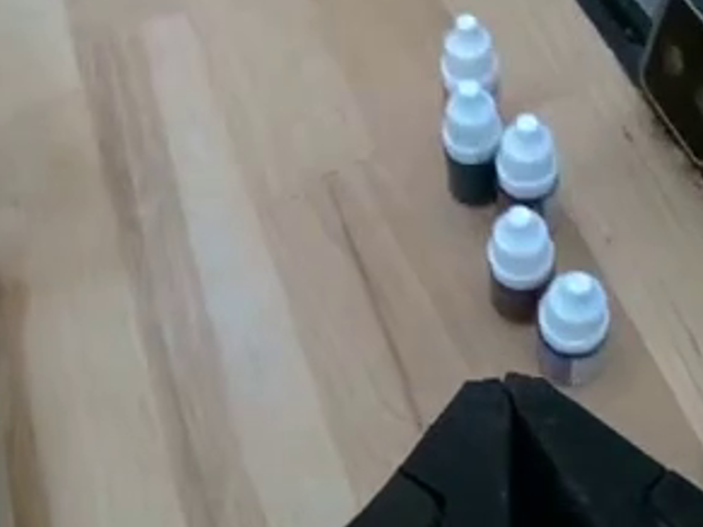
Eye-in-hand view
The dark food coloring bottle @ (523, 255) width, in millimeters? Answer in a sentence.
The physical width of the dark food coloring bottle @ (523, 255) comes out to 17 mm.

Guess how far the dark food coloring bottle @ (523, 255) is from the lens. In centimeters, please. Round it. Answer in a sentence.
From the viewpoint of this photo, the dark food coloring bottle @ (523, 255) is 20 cm away.

